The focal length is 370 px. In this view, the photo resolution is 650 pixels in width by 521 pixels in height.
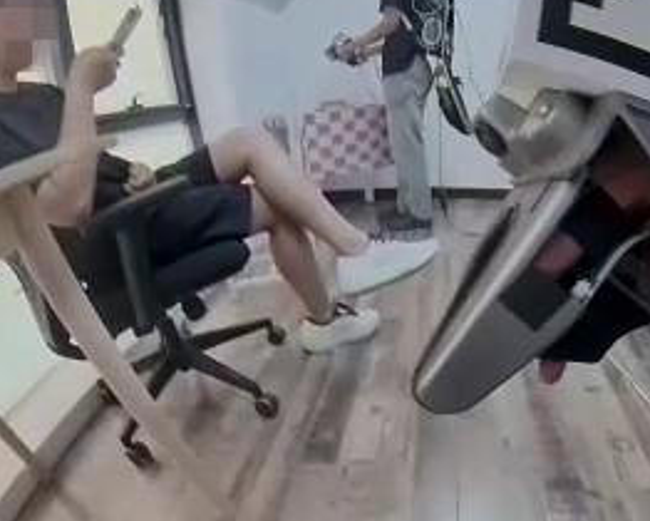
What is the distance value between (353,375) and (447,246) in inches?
48.79

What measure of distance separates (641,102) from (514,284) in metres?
0.073

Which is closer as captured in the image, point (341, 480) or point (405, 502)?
point (405, 502)

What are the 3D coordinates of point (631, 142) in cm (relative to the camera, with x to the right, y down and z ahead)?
(9.5, -4.7, 10.3)

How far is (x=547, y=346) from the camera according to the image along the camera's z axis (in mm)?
116

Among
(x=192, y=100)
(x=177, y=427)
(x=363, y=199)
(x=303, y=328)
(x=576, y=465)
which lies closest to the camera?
(x=576, y=465)

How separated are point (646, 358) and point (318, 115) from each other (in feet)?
6.957

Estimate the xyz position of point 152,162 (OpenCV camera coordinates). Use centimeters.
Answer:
(-91.4, -55.5, 209.1)

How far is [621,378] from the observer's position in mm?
888

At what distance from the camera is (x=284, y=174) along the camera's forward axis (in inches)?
40.82

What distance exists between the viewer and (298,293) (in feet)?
3.965

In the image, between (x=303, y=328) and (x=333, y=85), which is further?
(x=333, y=85)

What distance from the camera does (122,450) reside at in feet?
3.206

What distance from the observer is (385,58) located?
225.4 cm

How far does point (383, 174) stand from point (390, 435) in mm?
2746

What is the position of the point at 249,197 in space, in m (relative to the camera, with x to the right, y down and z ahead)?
(-0.200, -0.171, 1.061)

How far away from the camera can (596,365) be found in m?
0.963

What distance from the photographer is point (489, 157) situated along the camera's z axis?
9.686 feet

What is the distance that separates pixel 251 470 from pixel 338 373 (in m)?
0.423

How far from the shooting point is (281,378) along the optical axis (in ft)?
3.843

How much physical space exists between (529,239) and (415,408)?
928 millimetres

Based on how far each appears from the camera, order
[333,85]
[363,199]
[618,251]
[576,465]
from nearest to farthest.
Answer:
[618,251]
[576,465]
[333,85]
[363,199]

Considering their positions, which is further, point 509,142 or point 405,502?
point 405,502
